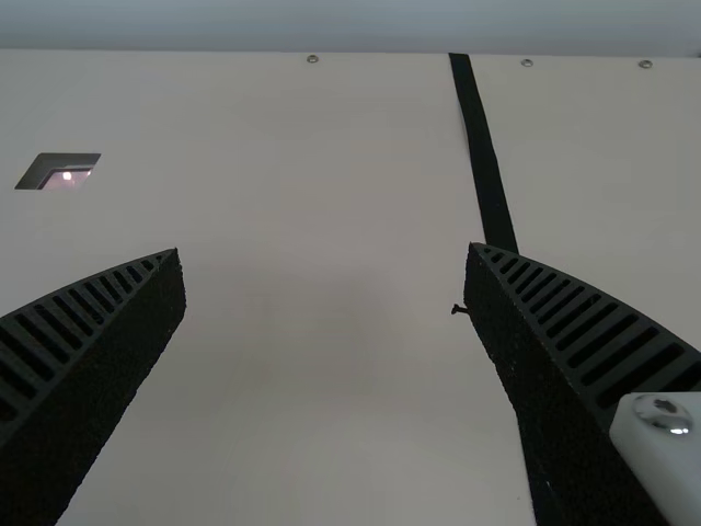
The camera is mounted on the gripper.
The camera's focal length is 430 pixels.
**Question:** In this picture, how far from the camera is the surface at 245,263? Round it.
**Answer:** roughly 33 cm

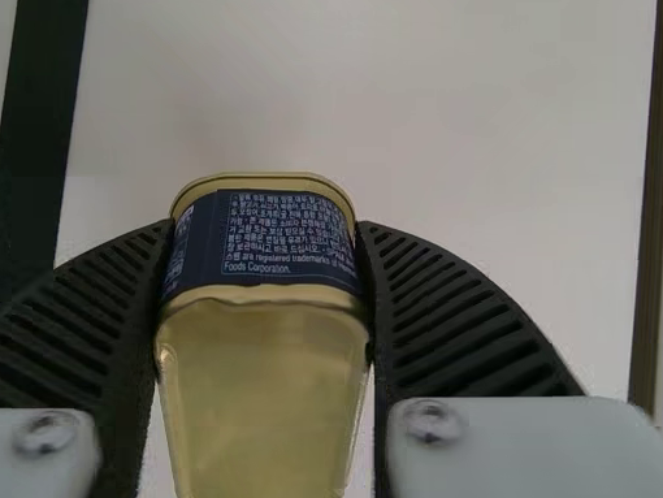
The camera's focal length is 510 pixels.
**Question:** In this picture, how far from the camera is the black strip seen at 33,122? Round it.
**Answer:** roughly 18 cm

